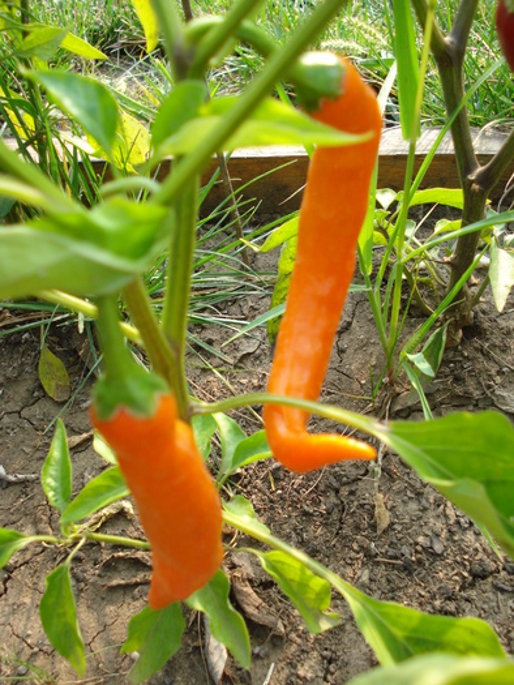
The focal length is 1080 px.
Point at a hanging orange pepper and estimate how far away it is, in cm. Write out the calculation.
Location: (322, 275)
Edge pixels: (295, 467), (354, 68)
Span in the image = √((354 - 295)² + (467 - 68)²) = 403 px
Real span ≈ 15.2 cm
Depth = focal length · real span / span in the image = 1080 · 15.2 / 403 = 40.7 cm
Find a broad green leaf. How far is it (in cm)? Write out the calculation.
Location: (255, 128)
Edge pixels: (161, 146), (367, 136)
Span in the image = √((367 - 161)² + (146 - 136)²) = 206 px
Real span ≈ 5.5 cm
Depth = focal length · real span / span in the image = 1080 · 5.5 / 206 = 28.8 cm
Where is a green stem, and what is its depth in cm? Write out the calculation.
Location: (180, 289)
Edge pixels: (180, 414), (196, 176)
Span in the image = √((196 - 180)² + (414 - 176)²) = 239 px
Real span ≈ 8.1 cm
Depth = focal length · real span / span in the image = 1080 · 8.1 / 239 = 36.6 cm
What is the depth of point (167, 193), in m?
0.308
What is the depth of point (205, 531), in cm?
38.6
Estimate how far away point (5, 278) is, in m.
0.270
